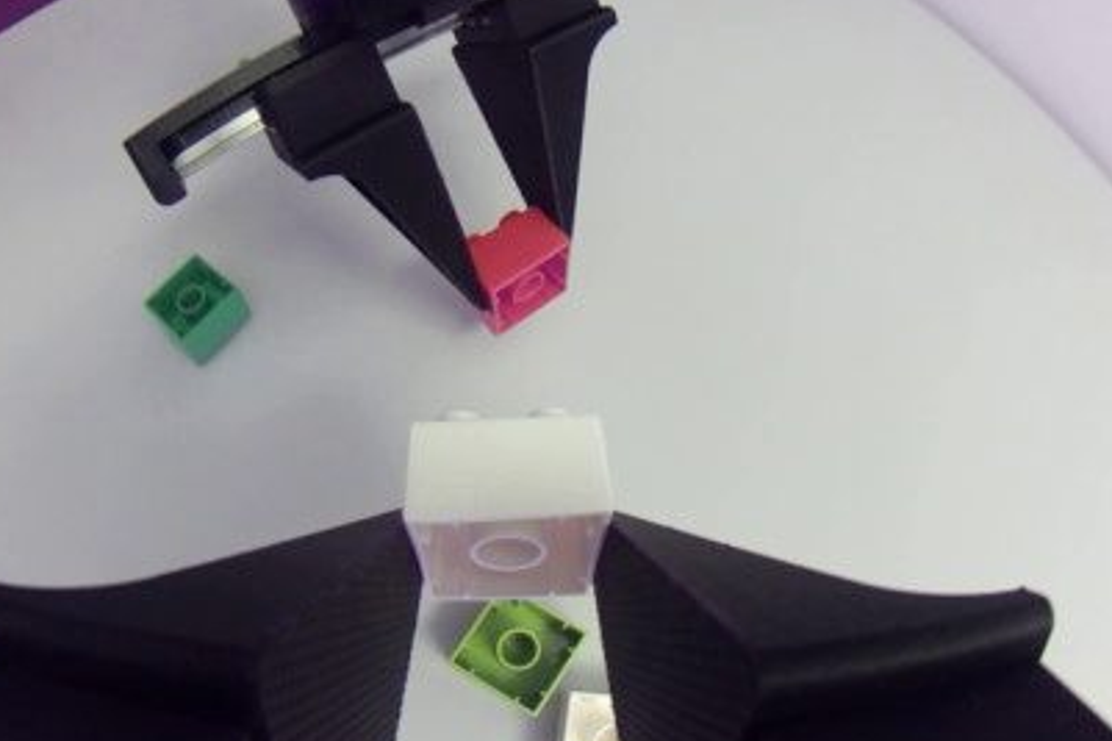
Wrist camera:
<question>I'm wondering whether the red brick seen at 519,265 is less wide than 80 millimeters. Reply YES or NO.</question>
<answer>YES</answer>
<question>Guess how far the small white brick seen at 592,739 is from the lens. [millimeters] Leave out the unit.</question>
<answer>163</answer>
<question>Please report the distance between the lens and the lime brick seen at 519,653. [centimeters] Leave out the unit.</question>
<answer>17.9</answer>
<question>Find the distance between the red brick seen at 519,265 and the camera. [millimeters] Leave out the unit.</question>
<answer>195</answer>
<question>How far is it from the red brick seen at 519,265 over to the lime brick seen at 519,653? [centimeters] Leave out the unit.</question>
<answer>12.1</answer>
